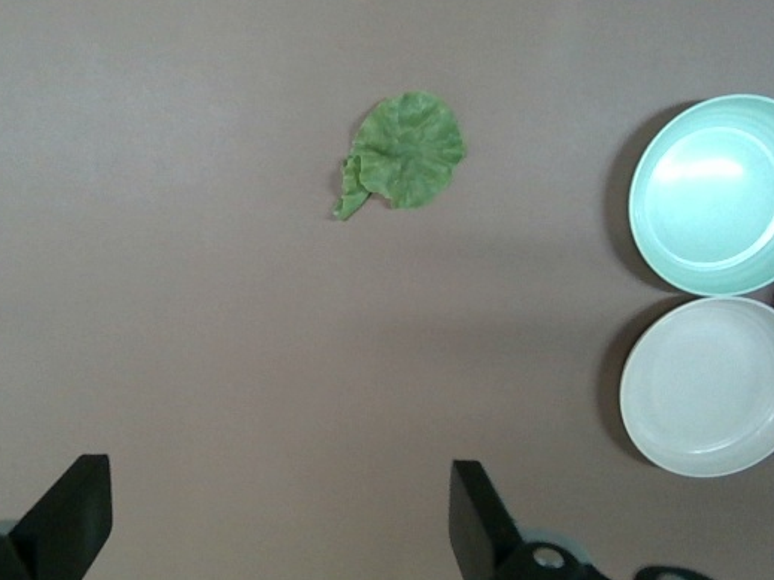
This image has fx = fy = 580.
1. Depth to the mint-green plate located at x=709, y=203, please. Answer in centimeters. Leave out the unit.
58.5
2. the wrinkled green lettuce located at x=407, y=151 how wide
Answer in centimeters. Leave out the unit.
11.8
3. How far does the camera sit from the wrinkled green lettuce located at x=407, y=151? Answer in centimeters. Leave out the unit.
57.7
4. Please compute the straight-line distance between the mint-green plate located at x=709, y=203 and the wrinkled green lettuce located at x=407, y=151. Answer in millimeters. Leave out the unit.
314
